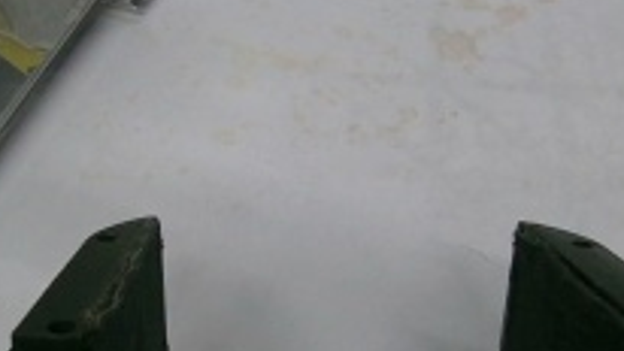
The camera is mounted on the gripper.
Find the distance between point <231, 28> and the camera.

About 165 mm

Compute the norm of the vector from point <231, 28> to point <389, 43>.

About 38 mm

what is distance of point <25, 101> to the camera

About 149 mm

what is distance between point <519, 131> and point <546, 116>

About 8 mm

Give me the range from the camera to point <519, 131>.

About 147 mm

